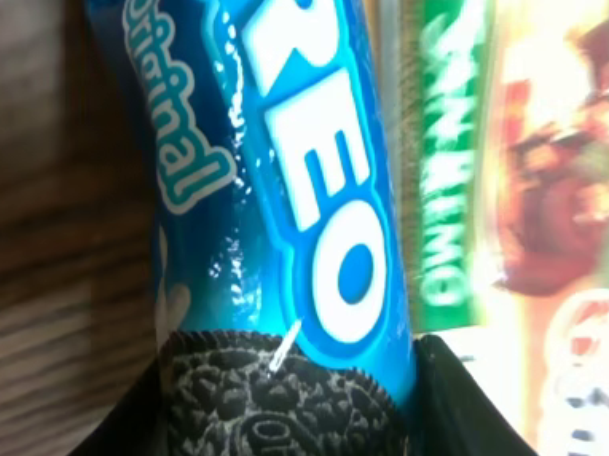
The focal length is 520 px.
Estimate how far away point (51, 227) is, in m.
0.109
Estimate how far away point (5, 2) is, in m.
0.100
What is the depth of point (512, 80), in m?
0.100
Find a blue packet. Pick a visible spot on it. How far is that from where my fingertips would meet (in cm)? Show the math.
Where the fingertips would meet: at (291, 366), depth ≈ 9.5 cm
Blue packet: at (225, 13), depth ≈ 6.2 cm
Forward = object depth − fingertip depth = 6.2 − 9.5 = -3.3 cm
Right of the fingertips ≈ -0.7 cm
Down from the fingertips ≈ -5.4 cm
Total distance = √(forward² + right² + down²) = √((-3.3)² + (-0.7)² + (-5.4)²) = 6.4 cm
